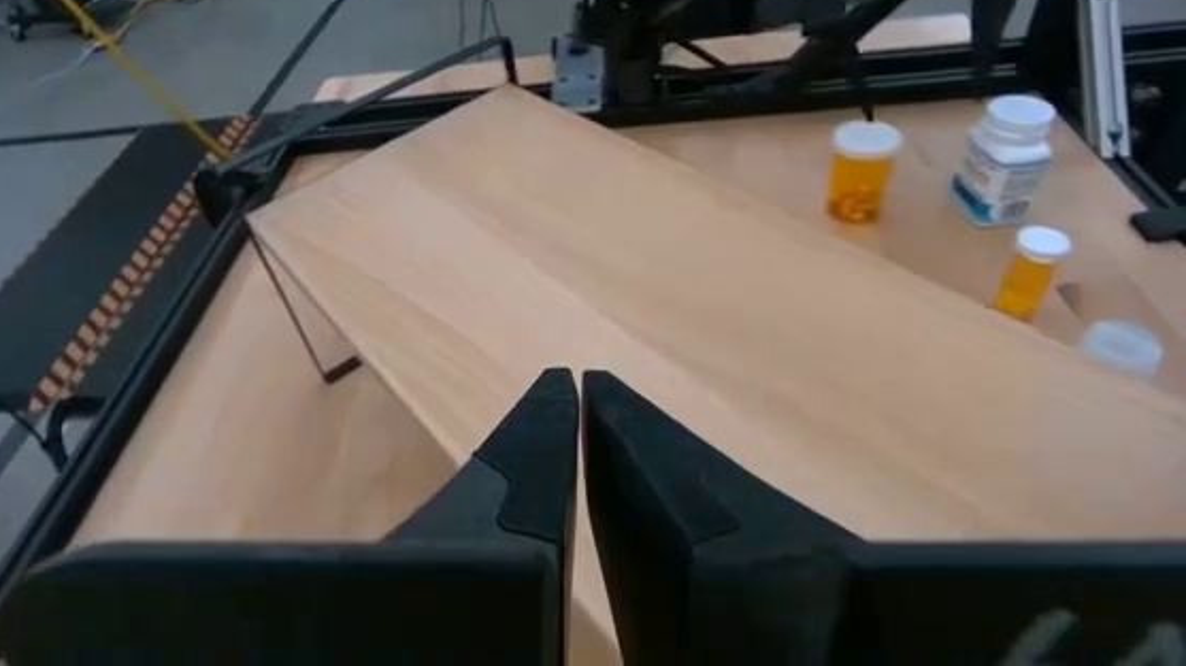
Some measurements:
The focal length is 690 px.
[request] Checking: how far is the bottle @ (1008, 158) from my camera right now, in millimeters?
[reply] Around 463 mm.
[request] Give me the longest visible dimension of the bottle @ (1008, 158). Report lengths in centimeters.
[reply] I'd put the bottle @ (1008, 158) at 9.0 cm.
